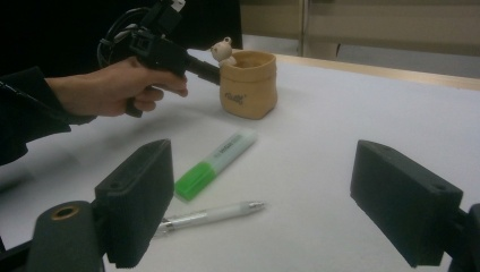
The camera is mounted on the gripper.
Cutting away the image from the bottom up, is the pen at (208, 215) gone before the highlighter at (202, 173)?
A: no B: yes
B
If you crop this photo from the bottom edge upward, is the pen at (208, 215) the last of the two to be cut away, compared with the highlighter at (202, 173)?
A: yes B: no
B
